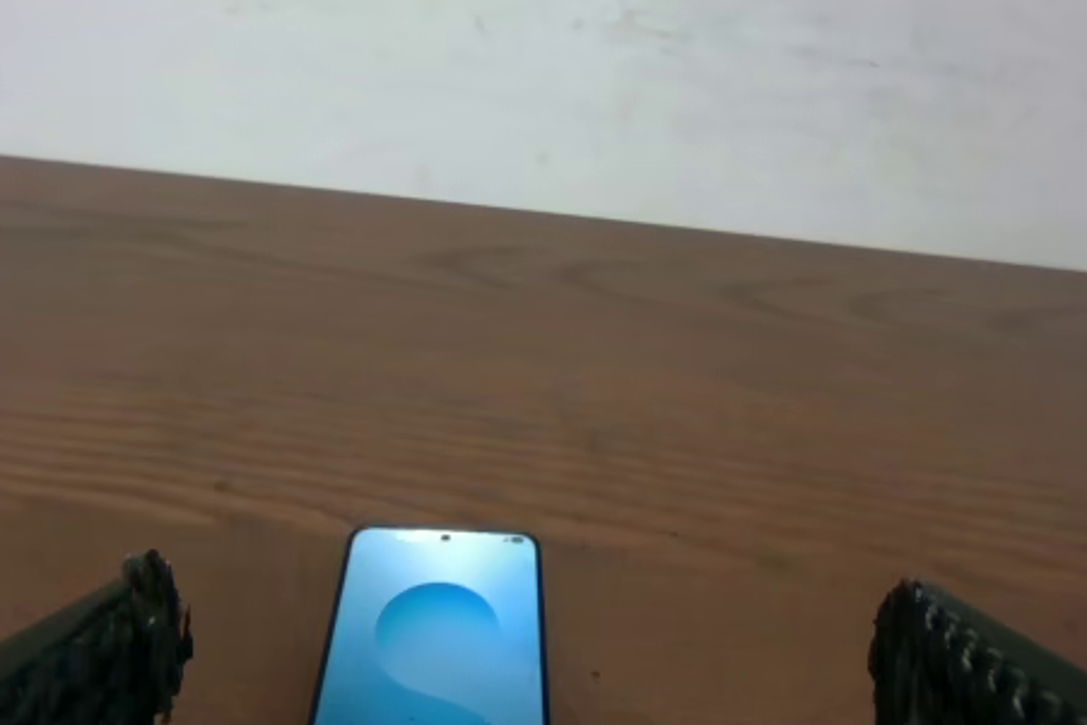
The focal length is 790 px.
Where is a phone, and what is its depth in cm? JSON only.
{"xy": [430, 711], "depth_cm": 24.6}
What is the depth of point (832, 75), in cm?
56.4
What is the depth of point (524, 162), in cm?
59.5
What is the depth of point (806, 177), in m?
0.603
